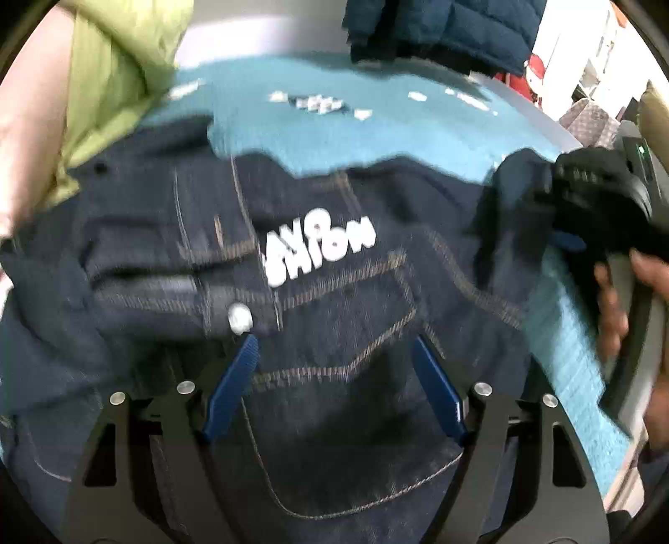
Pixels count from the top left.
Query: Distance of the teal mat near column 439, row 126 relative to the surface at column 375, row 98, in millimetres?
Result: approx. 120mm
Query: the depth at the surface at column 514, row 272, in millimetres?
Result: approx. 170mm
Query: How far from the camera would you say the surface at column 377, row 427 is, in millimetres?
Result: approx. 116mm
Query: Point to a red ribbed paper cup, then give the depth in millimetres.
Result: red ribbed paper cup not found
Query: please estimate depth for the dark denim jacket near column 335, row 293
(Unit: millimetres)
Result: approx. 156mm
